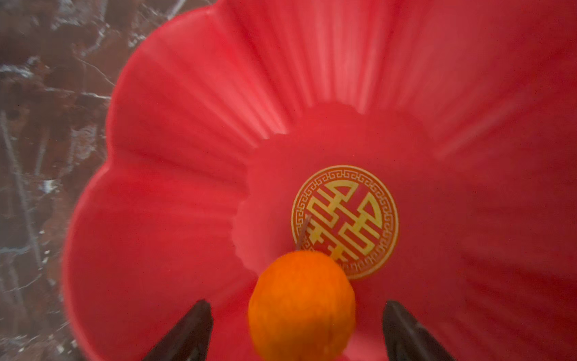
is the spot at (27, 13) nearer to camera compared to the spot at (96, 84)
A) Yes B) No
B)
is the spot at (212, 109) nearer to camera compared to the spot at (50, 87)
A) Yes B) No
A)
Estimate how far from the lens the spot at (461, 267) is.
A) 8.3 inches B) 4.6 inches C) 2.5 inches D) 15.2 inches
B)
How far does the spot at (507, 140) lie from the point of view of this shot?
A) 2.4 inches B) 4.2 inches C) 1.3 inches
B)
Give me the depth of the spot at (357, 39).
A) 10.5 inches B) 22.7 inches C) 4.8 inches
C)
